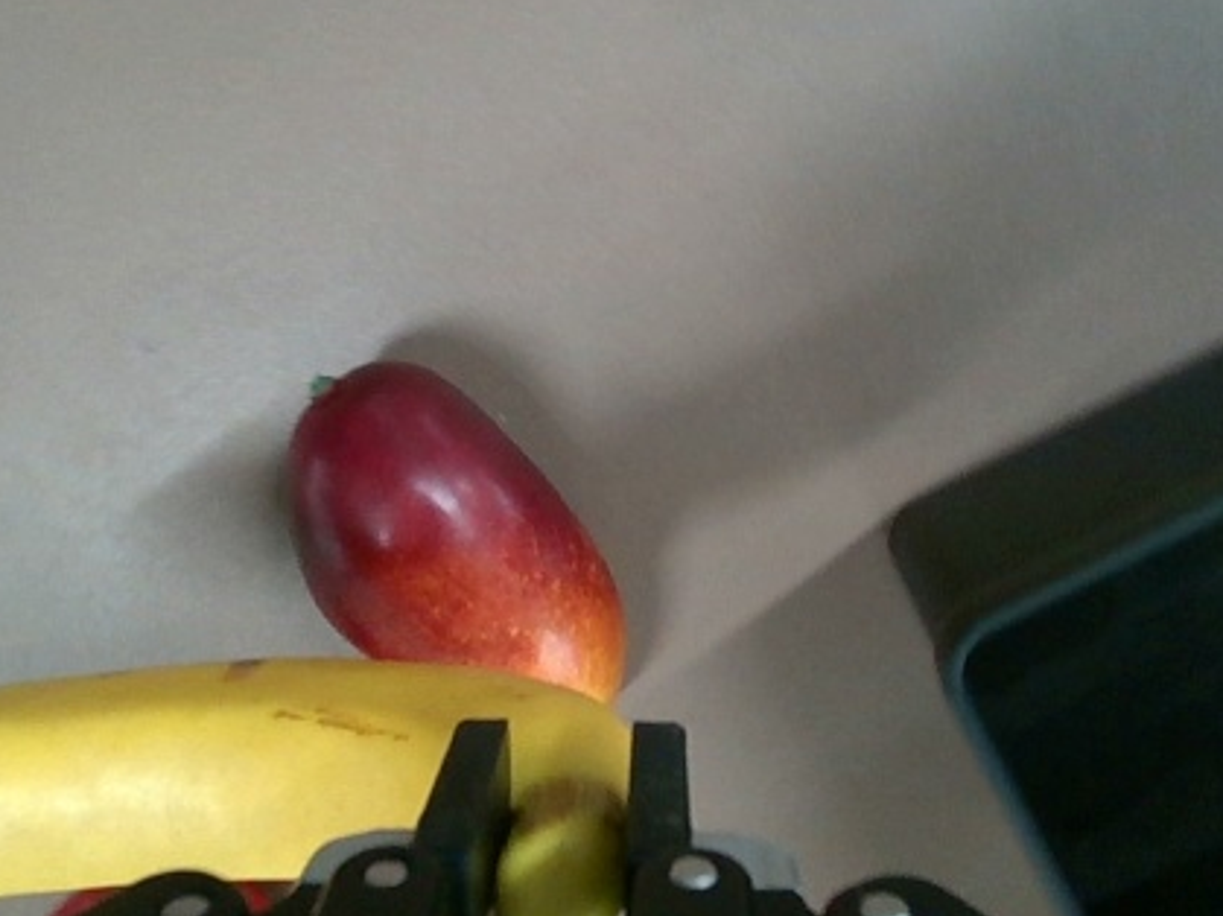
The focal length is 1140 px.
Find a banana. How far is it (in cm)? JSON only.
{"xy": [229, 765], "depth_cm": 16.1}
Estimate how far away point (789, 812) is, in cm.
35.2
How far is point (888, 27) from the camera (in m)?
0.305
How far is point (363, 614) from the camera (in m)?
0.281
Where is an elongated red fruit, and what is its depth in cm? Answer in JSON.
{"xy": [442, 552], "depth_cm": 27.5}
